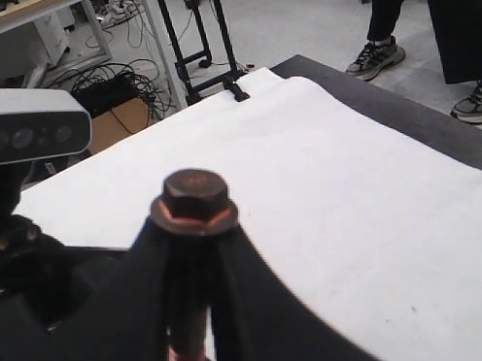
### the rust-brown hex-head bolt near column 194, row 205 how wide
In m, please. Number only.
0.018

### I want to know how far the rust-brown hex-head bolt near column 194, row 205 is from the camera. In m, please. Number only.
0.101

